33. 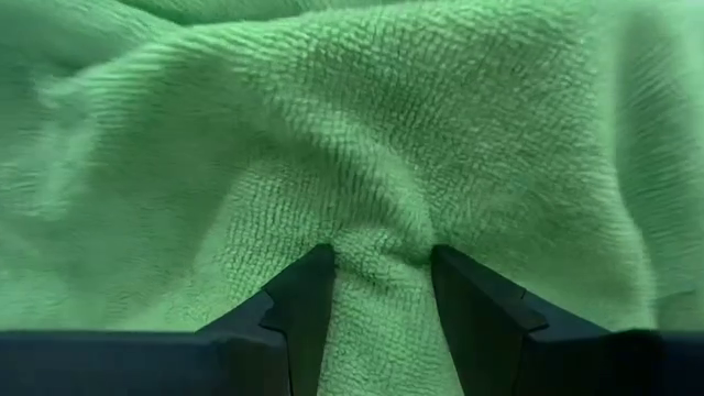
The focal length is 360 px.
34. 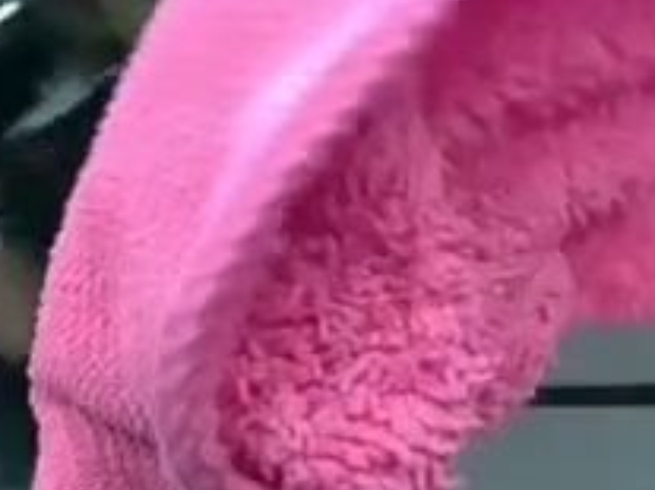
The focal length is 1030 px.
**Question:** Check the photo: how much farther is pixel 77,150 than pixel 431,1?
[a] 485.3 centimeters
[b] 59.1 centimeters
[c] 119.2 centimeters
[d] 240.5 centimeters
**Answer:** [d]

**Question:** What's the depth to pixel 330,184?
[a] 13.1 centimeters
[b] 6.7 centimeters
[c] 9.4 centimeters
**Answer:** [c]

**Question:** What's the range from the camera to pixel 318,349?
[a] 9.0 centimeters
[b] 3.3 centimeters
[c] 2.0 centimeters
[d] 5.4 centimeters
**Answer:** [a]

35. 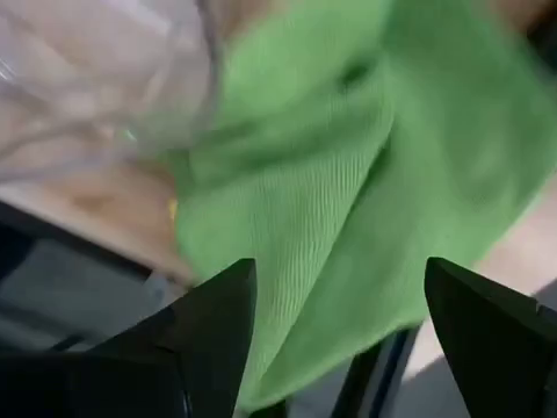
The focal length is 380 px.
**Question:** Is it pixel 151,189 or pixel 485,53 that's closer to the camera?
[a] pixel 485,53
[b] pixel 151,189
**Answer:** [a]

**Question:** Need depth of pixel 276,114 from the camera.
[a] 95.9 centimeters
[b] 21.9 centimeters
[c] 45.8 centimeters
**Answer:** [b]

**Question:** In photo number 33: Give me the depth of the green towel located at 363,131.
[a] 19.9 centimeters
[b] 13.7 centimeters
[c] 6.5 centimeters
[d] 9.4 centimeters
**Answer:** [d]

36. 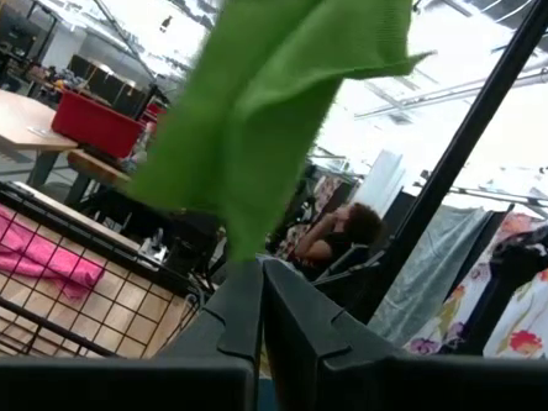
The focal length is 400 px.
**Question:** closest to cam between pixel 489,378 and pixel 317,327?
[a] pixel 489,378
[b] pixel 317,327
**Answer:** [a]

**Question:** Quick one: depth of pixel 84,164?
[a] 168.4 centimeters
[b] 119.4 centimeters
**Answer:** [a]

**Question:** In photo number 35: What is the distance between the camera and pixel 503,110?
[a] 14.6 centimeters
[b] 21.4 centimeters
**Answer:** [b]

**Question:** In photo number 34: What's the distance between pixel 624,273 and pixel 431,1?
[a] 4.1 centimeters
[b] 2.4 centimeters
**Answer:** [a]

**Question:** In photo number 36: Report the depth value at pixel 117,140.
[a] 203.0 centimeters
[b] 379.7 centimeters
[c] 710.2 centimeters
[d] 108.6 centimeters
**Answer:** [a]

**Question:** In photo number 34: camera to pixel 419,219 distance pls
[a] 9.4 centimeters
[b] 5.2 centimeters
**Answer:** [a]

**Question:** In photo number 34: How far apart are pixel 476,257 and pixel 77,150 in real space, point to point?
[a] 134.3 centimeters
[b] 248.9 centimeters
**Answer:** [b]

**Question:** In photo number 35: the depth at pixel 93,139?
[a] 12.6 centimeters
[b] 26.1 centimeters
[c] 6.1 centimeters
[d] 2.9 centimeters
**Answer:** [b]

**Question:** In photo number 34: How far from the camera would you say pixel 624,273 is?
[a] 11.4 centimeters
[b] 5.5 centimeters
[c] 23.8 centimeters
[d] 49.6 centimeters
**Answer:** [a]

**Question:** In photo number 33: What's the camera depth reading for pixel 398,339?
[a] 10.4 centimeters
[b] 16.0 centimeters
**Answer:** [a]

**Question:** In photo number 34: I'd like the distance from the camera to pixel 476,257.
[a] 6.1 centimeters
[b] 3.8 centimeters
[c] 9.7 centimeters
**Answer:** [c]

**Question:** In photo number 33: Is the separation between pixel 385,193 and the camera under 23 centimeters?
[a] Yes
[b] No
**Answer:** [a]

